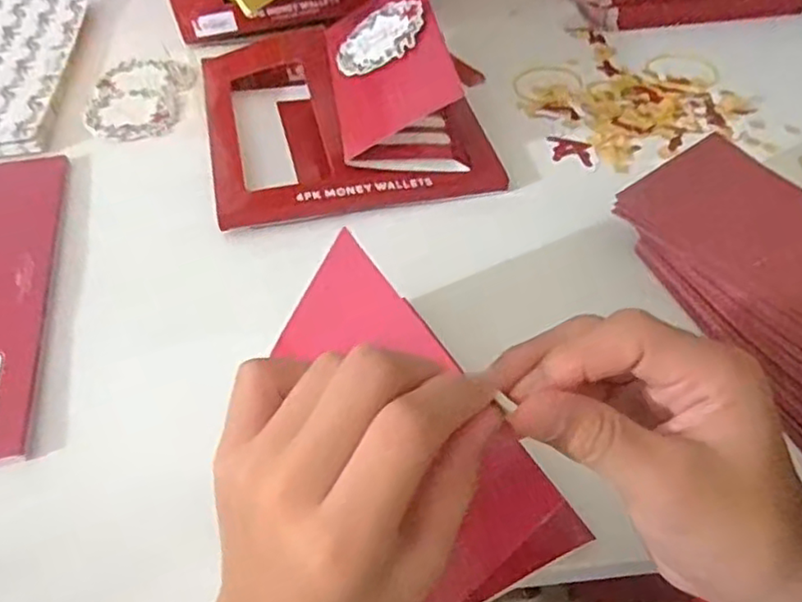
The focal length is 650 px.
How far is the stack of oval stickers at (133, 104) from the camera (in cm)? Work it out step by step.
Edge pixels: (92, 91), (191, 90)
Real size ≈ 8.0 cm
Size in the image = √((191 − 92)² + (91 − 90)²) = 99 px
Depth = focal length × real size / size in the image = 650 × 8.0 / 99 = 52.5 cm
